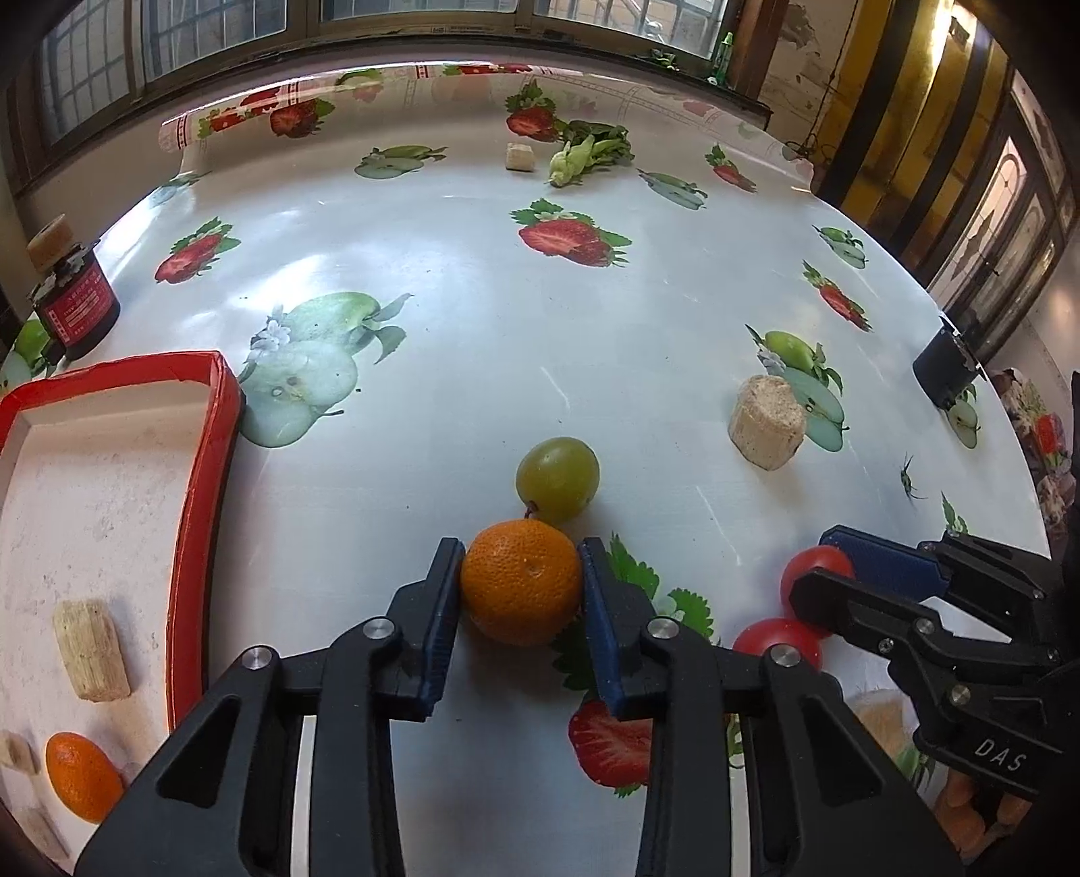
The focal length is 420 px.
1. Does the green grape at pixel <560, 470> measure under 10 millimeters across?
No
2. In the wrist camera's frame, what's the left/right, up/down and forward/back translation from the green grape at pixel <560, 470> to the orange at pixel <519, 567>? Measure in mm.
Left: 12 millimeters, down: 22 millimeters, back: 26 millimeters
